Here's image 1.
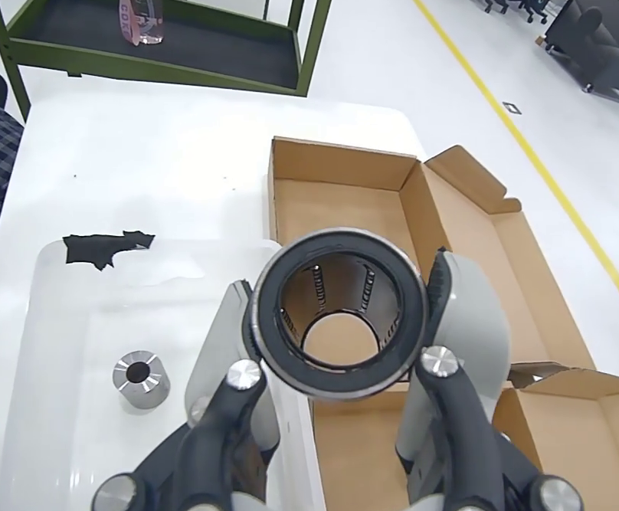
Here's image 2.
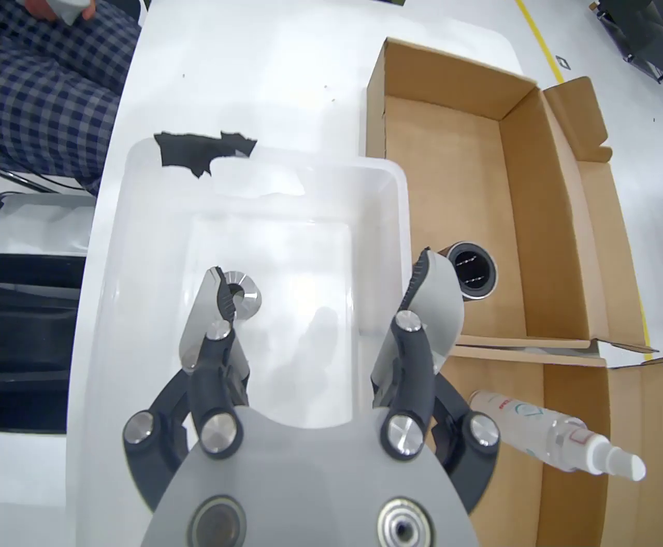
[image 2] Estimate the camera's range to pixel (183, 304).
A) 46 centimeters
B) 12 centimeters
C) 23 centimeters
C)

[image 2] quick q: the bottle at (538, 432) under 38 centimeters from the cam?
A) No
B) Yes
B)

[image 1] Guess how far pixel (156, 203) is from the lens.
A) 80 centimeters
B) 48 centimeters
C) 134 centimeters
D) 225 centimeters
B)

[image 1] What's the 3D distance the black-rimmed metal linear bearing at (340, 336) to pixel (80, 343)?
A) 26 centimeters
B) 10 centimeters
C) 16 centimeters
A)

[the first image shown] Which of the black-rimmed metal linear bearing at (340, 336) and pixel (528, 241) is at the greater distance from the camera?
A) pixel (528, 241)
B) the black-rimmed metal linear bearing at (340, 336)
A)

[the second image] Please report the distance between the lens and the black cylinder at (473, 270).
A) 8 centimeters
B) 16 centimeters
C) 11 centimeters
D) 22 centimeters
D)

